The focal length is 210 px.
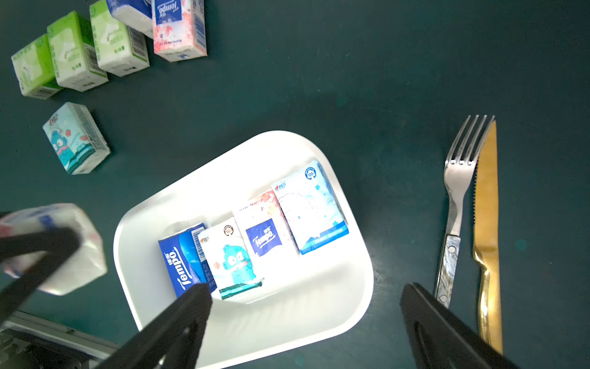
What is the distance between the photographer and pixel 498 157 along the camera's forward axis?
193 millimetres

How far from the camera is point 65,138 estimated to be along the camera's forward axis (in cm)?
27.4

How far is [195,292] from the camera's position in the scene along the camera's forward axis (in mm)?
87

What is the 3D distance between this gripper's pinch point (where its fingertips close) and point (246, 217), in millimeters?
137

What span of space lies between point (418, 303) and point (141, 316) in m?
0.263

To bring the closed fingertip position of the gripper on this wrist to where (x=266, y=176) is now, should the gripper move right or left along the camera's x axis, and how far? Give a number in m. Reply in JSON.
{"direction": "left", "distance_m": 0.037}

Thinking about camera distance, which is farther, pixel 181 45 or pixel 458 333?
pixel 181 45

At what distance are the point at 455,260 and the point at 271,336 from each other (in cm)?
19.0

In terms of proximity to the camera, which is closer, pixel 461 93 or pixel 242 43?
pixel 461 93

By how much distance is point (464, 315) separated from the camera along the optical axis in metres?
0.206

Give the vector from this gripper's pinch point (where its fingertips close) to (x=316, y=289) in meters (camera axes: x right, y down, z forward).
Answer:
(0.016, 0.057, 0.130)

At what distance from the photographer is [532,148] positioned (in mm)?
187

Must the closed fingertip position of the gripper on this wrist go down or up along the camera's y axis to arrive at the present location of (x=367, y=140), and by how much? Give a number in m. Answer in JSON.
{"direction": "up", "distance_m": 0.092}

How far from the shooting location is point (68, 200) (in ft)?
1.060

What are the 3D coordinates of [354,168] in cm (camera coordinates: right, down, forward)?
(6.2, -1.3, 22.3)

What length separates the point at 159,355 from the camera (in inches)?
2.63

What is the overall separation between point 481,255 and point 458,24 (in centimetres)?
20.7

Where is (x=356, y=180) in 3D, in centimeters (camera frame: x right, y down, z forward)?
(6.4, -0.2, 22.3)

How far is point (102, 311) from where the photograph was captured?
316mm

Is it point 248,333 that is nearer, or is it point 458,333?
point 458,333

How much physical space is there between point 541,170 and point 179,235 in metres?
0.366

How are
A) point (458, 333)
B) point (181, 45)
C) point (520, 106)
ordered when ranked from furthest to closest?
1. point (181, 45)
2. point (520, 106)
3. point (458, 333)

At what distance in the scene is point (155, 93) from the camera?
27.8cm

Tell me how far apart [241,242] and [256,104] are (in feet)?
0.486

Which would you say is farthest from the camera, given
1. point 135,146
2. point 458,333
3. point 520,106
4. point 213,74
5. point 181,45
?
point 135,146

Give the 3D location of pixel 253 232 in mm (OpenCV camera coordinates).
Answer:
(-45, 49, 216)

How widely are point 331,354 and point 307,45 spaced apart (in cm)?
32.7
